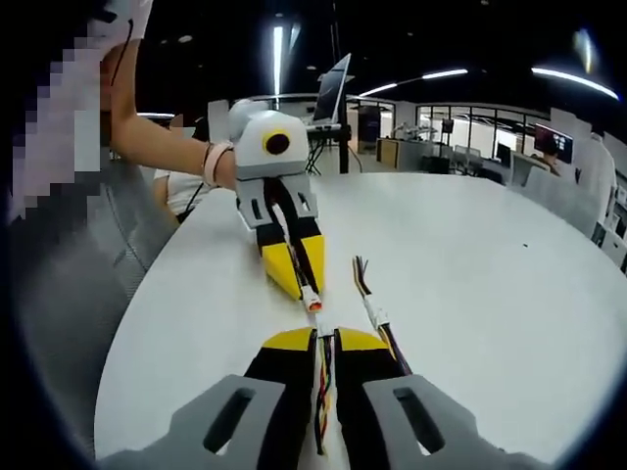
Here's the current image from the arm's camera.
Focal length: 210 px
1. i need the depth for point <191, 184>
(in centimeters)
about 72 centimeters
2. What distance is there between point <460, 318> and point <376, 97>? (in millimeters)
about 6389 millimeters
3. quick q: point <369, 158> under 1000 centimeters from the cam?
yes
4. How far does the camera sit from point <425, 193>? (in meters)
about 0.46 meters
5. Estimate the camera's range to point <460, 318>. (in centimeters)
about 14 centimeters
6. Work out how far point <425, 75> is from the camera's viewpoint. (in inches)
about 121 inches
